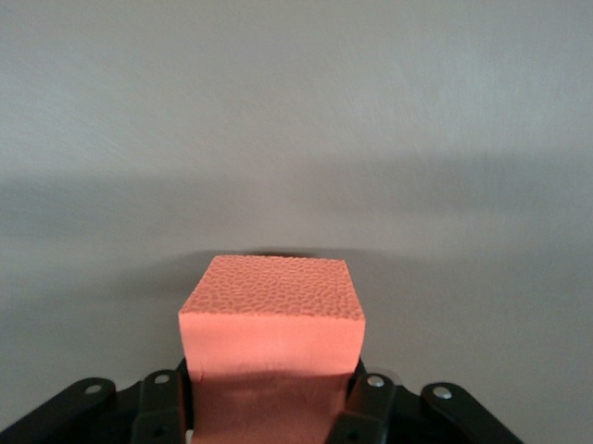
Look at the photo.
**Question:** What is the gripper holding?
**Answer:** An orange-pink block with a textured top

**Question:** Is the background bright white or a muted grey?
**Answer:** The background is a muted grey with soft, blurry bands of shadow.

**Question:** how far the surface at (x=27, y=85) from the orange block @ (x=271, y=326)
(Unit: millimeters) Reply in plain English.
**Answer:** That's roughly 161 mm.

**Question:** Would you say the orange block @ (x=271, y=326) or the surface at (x=441, y=219) is farther from the camera? Reply in plain English.
**Answer:** I'd go with the surface at (x=441, y=219).

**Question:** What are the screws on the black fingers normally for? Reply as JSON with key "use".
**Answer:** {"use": "fastening parts together"}

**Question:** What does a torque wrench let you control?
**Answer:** It lets you control how much turning force is applied to a fastener.

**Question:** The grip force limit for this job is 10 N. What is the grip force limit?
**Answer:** The grip force limit is 10 N.

